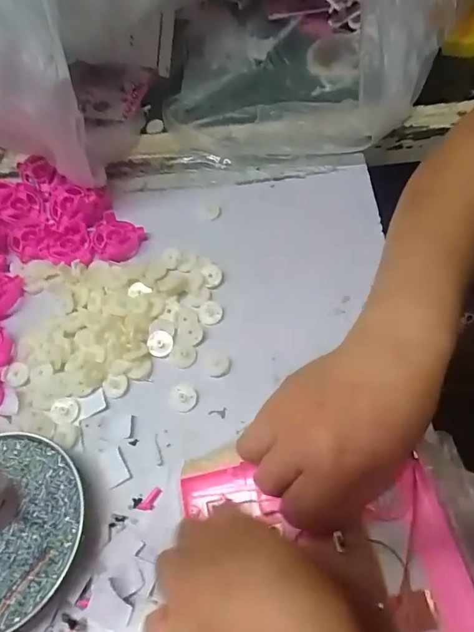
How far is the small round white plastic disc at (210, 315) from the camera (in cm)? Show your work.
Edge pixels: (210, 300), (210, 326)
True size ≈ 2.4 cm
Apparent size = 326 - 300 = 26 px
Focal length ≈ 440 px
Depth = focal length × true size / apparent size = 440 × 2.4 / 26 = 40.6 cm
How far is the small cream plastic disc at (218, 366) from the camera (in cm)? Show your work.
Edge pixels: (207, 366), (230, 366)
True size ≈ 2.1 cm
Apparent size = 230 - 207 = 23 px
Depth = focal length × true size / apparent size = 440 × 2.1 / 23 = 40.2 cm
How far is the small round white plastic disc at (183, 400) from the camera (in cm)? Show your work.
Edge pixels: (183, 383), (183, 413)
True size ≈ 2.5 cm
Apparent size = 413 - 383 = 30 px
Depth = focal length × true size / apparent size = 440 × 2.5 / 30 = 36.7 cm
